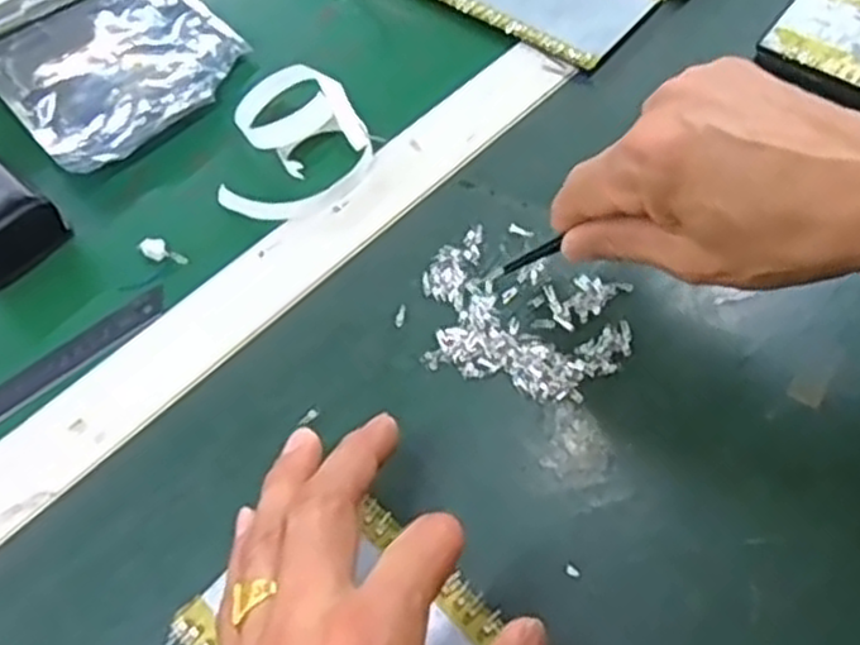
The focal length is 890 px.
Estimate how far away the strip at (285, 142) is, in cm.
47.1
